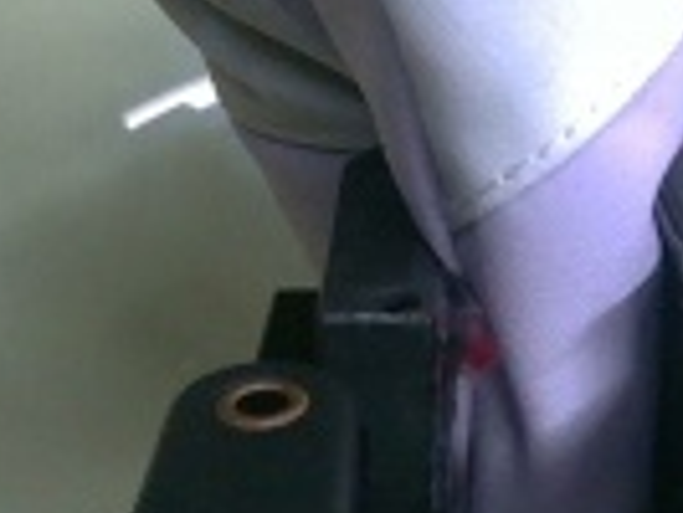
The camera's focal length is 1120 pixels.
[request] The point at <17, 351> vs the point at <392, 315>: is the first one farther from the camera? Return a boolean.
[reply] true
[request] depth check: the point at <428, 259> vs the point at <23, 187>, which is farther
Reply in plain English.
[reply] Between the point at <23, 187> and the point at <428, 259>, the one that lies farther from the camera is the point at <23, 187>.
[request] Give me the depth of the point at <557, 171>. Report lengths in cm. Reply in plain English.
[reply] The point at <557, 171> is at a depth of 7.3 cm.
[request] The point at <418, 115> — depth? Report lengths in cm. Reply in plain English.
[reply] The range from the camera to the point at <418, 115> is 7.6 cm.
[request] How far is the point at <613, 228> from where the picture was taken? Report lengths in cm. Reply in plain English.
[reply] Relative to the camera, the point at <613, 228> sits at a depth of 7.6 cm.
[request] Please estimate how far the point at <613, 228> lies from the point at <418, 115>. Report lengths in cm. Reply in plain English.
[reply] The point at <613, 228> and the point at <418, 115> sit about 1.6 cm from each other.
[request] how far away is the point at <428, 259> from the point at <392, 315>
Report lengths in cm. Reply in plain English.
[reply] The distance of the point at <392, 315> from the point at <428, 259> is about 0.7 cm.
